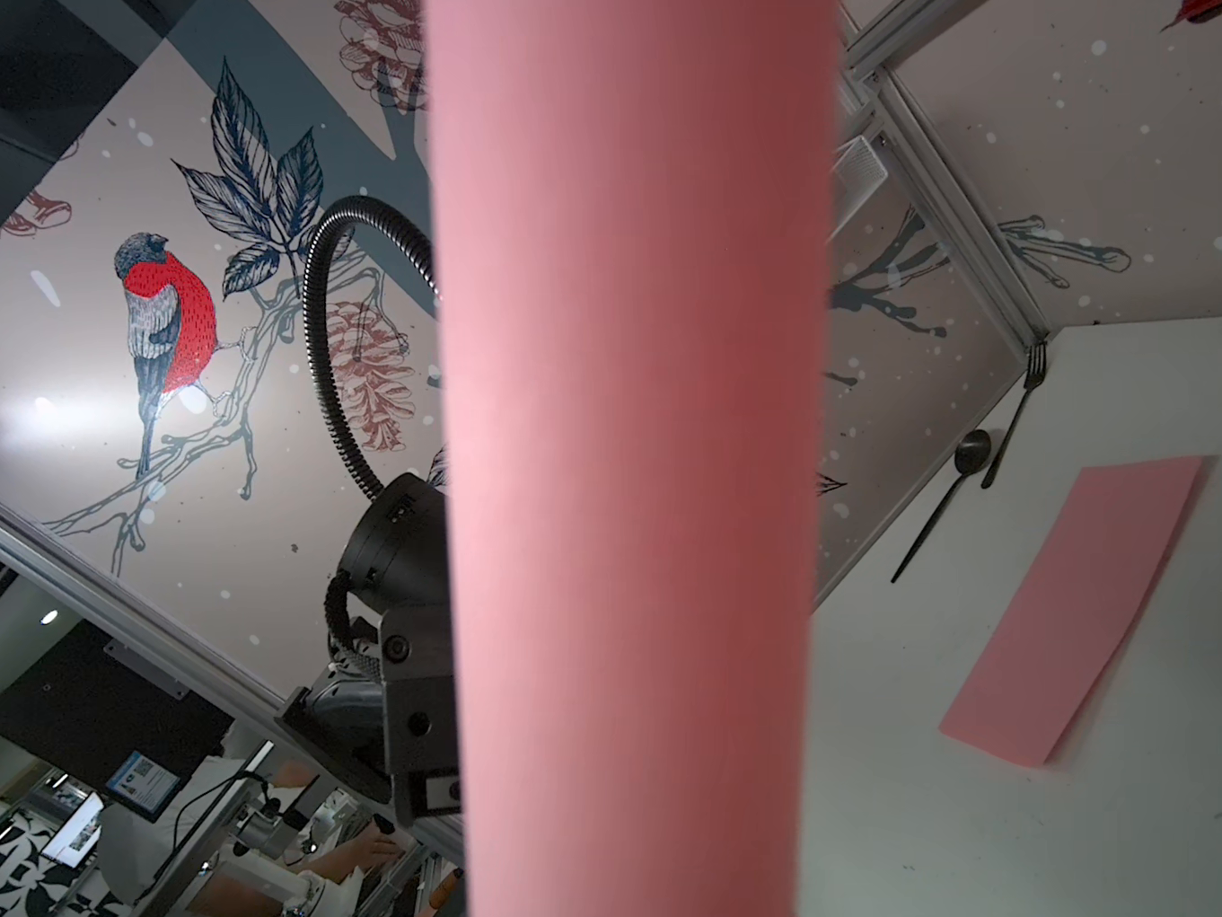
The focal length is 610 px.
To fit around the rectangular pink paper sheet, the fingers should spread 9.6 centimeters.
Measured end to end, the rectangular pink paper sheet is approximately 30.1 centimeters.
